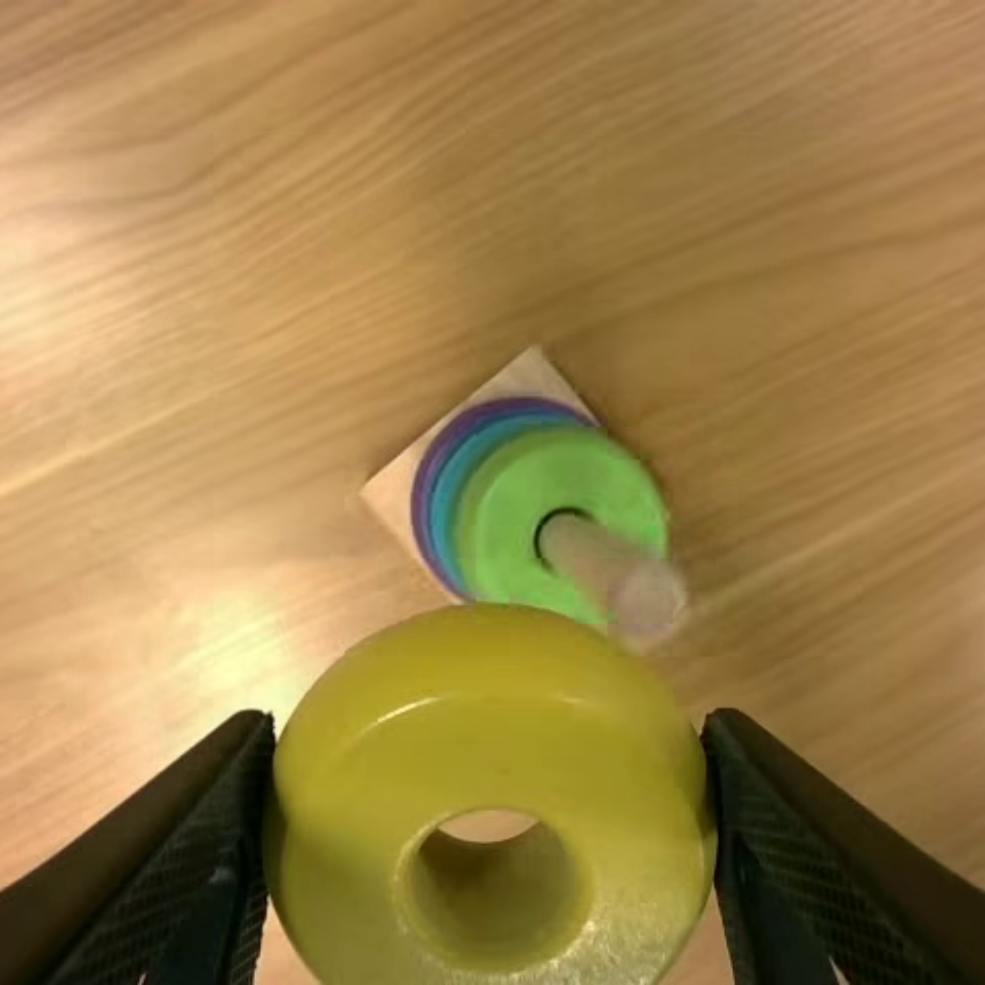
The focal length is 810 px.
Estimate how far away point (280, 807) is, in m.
0.080
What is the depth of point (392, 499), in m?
0.291
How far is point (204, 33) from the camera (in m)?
0.289
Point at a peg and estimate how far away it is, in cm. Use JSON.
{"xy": [639, 592], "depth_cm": 13.0}
